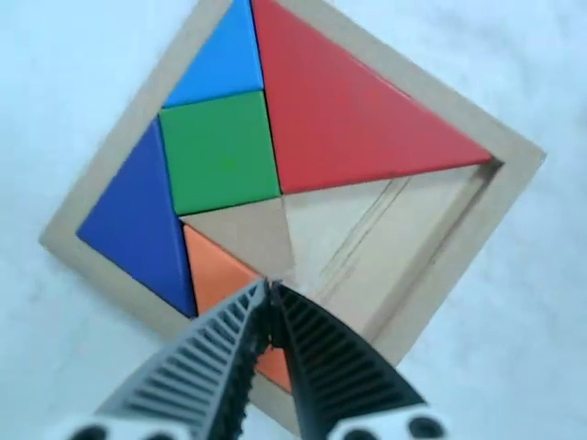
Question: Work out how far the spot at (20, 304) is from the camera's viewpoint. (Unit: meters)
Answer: Depth: 0.148 m.

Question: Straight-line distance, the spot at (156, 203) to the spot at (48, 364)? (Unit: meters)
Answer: 0.071 m

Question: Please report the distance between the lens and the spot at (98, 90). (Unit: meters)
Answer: It's about 0.148 m away.

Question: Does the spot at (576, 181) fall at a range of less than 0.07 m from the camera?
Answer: no

